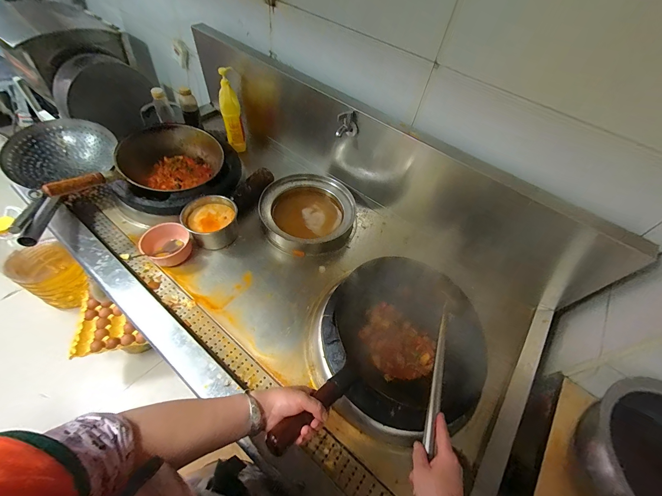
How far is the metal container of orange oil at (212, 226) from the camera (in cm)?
86.2
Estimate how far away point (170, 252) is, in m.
0.781
